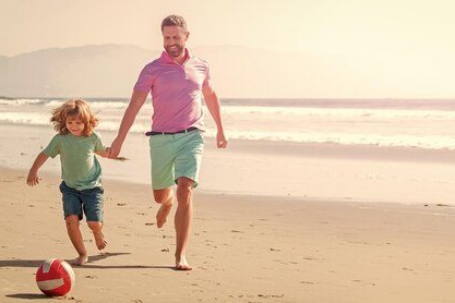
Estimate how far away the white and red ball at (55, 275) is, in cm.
522.3
